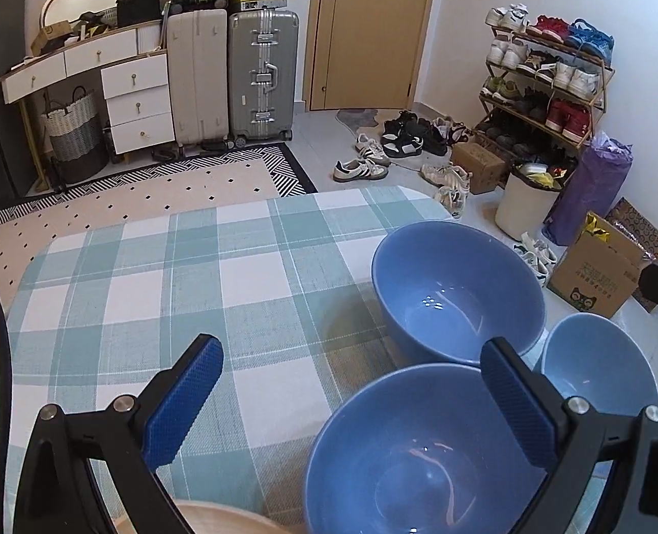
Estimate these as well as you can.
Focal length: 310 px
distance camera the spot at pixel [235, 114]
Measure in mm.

approx. 1812 mm

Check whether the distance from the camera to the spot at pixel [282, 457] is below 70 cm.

yes

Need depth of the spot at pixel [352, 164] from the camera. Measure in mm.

approx. 1813 mm

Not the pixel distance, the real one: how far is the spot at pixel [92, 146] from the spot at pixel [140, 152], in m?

approx. 0.390 m

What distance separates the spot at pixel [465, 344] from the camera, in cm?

approx. 35.6 cm

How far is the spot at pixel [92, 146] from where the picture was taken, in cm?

approx. 155.4 cm

